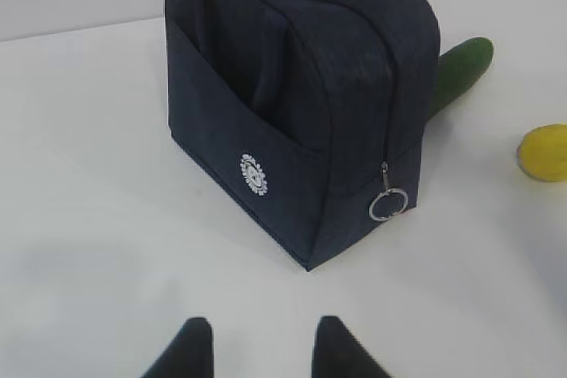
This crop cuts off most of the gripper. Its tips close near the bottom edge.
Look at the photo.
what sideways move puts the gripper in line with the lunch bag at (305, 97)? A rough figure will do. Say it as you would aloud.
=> Two centimetres to the right
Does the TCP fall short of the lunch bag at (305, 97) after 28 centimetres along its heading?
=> No
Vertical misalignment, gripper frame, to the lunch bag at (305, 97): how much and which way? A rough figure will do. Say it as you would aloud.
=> Four centimetres up
